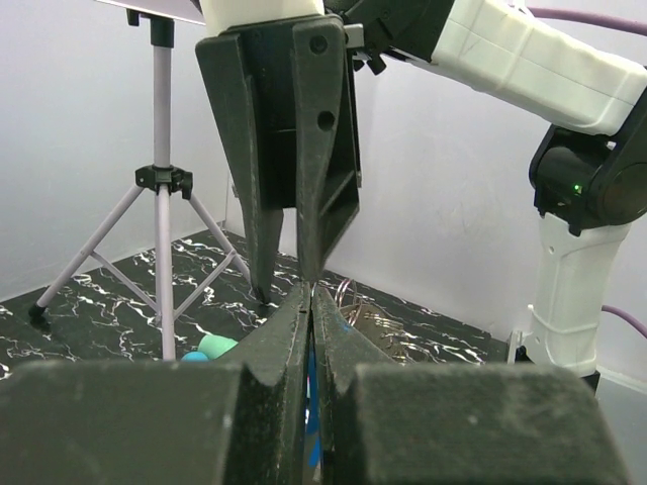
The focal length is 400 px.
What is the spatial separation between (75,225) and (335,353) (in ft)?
2.472

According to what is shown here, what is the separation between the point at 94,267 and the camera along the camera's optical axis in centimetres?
75.7

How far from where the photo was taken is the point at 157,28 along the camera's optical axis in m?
0.420

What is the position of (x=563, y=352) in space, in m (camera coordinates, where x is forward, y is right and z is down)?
(0.429, 0.271, 0.116)

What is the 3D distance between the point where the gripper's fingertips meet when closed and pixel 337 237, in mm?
68

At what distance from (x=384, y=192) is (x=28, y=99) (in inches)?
24.66

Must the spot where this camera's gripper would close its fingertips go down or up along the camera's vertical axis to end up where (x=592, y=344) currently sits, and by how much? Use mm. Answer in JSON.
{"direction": "down", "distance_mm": 90}

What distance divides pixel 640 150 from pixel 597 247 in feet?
0.311

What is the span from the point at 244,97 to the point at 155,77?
0.322m

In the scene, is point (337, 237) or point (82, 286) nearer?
point (337, 237)

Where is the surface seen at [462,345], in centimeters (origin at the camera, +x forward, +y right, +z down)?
(72.3, 26.8, 18.2)

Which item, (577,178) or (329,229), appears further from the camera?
(577,178)

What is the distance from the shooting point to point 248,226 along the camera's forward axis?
18.3 cm

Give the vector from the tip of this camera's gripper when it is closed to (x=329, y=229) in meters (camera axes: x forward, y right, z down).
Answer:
(0.057, 0.009, -0.026)

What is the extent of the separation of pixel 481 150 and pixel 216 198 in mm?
641

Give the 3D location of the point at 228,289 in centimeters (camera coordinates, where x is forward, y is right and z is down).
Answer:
(76.9, -16.9, 8.5)

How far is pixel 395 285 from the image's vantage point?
0.873m

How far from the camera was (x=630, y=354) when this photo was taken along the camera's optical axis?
703mm

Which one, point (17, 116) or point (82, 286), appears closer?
point (17, 116)

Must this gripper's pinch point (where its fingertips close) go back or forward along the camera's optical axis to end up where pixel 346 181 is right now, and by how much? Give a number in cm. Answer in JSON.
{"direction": "forward", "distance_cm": 6.4}

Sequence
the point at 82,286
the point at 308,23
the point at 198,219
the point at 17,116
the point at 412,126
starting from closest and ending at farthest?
the point at 308,23
the point at 17,116
the point at 82,286
the point at 412,126
the point at 198,219

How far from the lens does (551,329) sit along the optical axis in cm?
42.7

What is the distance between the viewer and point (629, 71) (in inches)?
11.62

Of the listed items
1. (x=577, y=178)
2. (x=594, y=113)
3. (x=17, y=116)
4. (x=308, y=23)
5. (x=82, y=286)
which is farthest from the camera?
(x=82, y=286)

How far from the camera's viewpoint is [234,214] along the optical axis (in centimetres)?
106.1

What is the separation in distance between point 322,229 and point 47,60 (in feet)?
2.008

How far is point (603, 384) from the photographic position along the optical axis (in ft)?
2.238
